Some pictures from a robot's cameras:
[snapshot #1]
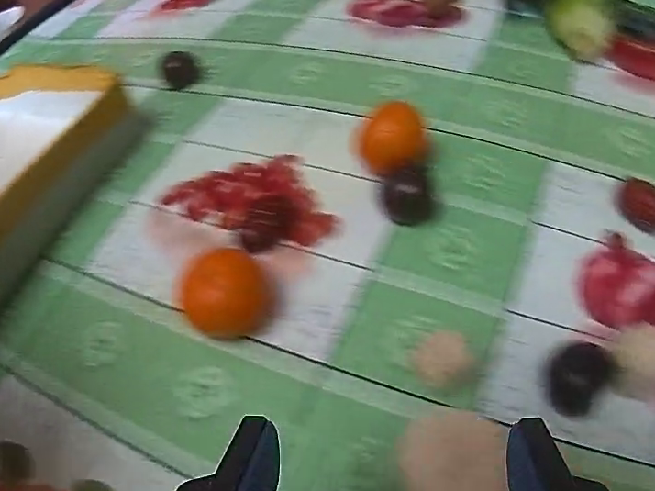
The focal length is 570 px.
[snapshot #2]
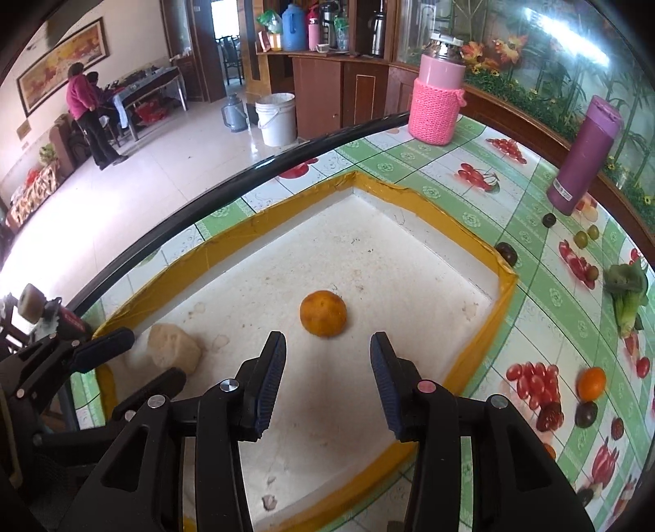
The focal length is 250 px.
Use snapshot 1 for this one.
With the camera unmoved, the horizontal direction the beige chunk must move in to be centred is left.
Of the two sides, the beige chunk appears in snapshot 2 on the left.
